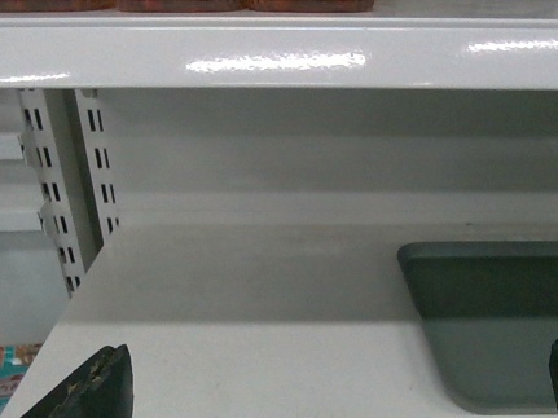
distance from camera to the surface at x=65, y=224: 26.8 inches.
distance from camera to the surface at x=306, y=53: 10.4 inches.
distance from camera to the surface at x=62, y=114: 24.8 inches.
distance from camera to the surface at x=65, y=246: 27.3 inches.
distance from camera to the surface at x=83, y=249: 27.6 inches.
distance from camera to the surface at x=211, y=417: 15.8 inches.
